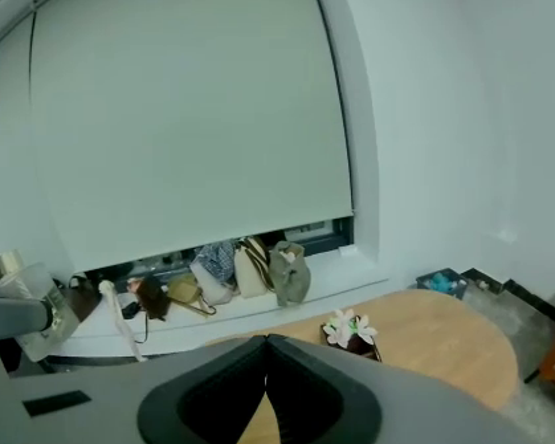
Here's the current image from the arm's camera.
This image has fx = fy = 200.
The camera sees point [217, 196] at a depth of 0.929m.
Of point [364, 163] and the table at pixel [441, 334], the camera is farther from point [364, 163].
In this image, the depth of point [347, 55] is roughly 0.752m.
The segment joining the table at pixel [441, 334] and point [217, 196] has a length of 1.005m.
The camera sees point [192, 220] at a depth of 0.936m.
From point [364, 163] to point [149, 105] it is 1.041m.
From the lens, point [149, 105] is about 0.763m away.
